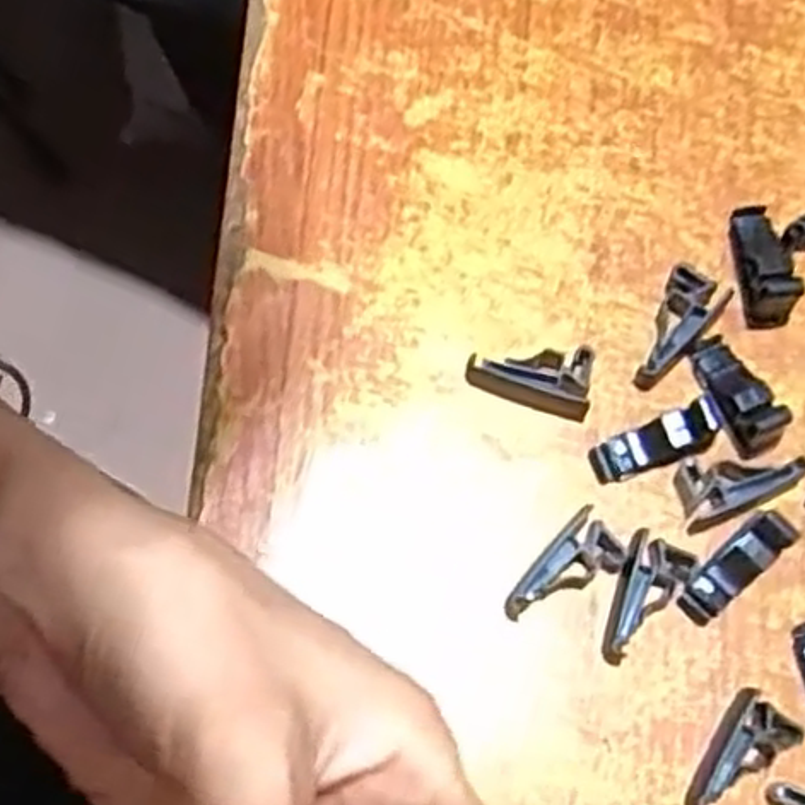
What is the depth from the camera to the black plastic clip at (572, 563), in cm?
25.3
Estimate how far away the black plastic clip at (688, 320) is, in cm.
26.3
